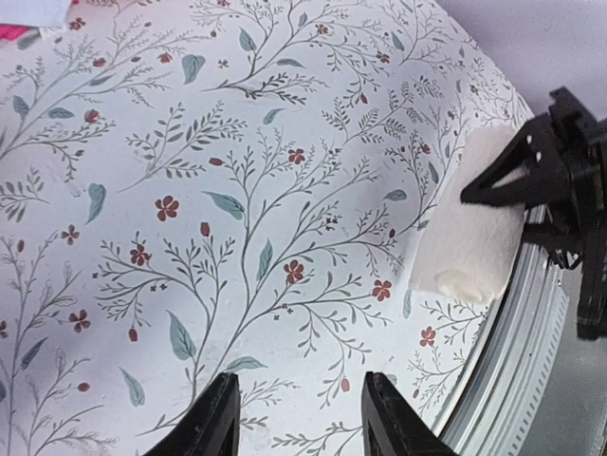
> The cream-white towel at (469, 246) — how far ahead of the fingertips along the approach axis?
Something like 0.087 meters.
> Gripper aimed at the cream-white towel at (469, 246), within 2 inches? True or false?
false
